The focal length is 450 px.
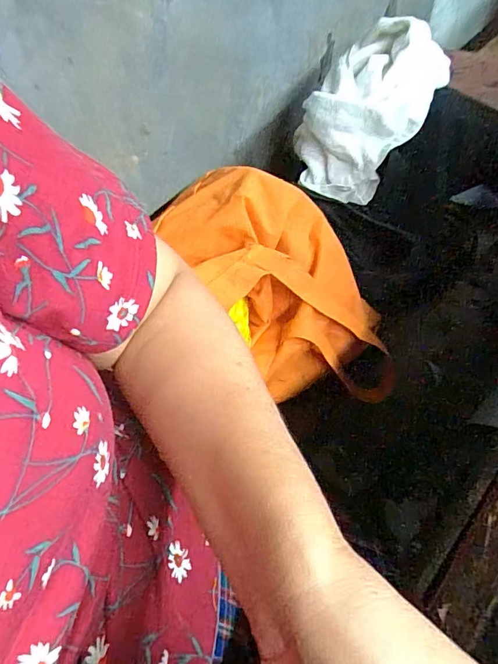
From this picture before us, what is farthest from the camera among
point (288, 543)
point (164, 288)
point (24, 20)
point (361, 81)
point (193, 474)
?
point (361, 81)

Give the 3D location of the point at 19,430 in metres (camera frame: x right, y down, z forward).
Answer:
(-0.087, 0.037, 0.169)

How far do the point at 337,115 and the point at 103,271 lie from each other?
453 mm

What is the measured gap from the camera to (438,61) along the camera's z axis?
565 millimetres

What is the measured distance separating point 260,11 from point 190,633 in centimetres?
70.1

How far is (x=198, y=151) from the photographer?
1.968 feet

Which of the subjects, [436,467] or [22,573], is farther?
[436,467]

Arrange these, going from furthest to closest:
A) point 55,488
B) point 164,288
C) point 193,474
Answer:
point 164,288
point 193,474
point 55,488

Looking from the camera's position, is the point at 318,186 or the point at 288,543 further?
the point at 318,186

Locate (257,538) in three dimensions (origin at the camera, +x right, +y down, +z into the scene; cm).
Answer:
(0.3, 8.1, 17.4)

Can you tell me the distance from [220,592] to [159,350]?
170mm

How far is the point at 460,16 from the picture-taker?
94.0 centimetres

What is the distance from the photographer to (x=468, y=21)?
98.8 centimetres

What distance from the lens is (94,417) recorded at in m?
0.217

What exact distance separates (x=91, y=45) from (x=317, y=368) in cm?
39.0

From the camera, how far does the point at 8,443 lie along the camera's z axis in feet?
0.545

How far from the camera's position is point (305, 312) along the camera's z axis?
44.7cm

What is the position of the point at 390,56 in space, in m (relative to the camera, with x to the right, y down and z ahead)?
(0.175, -0.342, 0.554)

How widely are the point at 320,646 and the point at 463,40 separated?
1.285 m

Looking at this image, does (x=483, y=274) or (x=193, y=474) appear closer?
(x=193, y=474)

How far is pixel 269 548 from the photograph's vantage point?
0.167m

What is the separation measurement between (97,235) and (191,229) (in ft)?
0.795

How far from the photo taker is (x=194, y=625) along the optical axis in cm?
26.7
